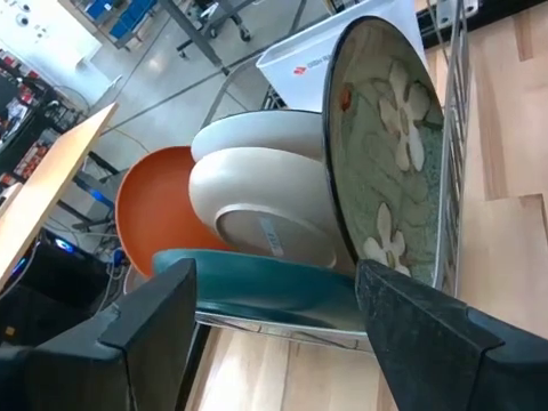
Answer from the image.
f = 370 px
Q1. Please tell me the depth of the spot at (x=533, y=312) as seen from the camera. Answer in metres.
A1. 0.30 m.

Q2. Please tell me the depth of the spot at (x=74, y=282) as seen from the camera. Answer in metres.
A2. 2.22 m.

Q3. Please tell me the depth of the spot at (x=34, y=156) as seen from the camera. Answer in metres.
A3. 2.49 m.

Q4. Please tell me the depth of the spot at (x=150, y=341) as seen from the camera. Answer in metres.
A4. 0.06 m.

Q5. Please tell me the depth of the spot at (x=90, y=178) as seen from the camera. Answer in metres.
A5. 2.04 m.

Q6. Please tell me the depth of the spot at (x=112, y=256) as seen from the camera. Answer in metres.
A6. 2.43 m.

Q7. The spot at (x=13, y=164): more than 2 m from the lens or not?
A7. Yes.

